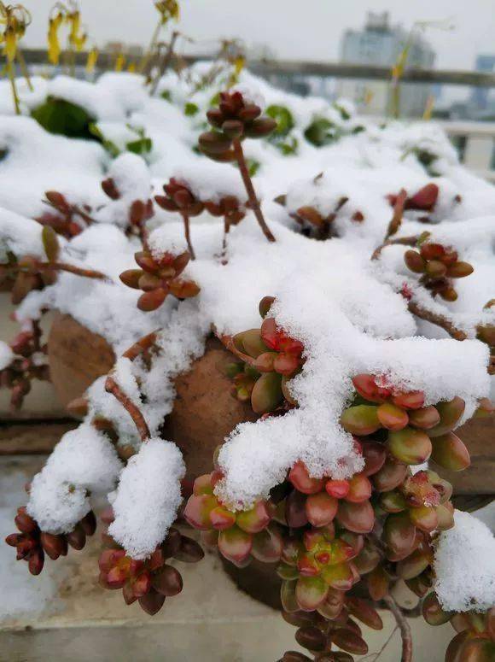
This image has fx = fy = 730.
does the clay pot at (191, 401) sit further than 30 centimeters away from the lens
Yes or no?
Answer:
Yes
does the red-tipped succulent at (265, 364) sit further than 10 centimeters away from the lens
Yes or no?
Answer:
Yes
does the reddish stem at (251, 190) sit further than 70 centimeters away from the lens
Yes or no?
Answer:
No
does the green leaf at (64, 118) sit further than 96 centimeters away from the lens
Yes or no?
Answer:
No
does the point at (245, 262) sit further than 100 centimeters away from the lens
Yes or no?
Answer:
No
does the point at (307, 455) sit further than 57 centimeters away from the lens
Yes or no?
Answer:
No
